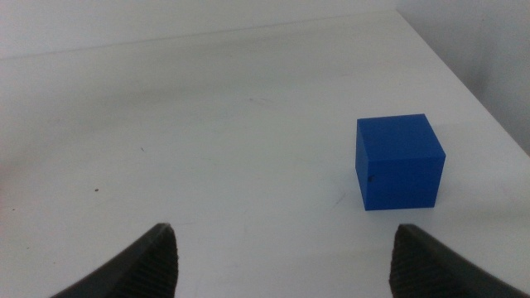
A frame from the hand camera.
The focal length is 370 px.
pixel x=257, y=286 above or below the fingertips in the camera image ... below
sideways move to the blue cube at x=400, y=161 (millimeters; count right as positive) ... 85
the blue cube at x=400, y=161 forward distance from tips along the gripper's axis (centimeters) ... 14
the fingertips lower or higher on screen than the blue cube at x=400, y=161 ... lower
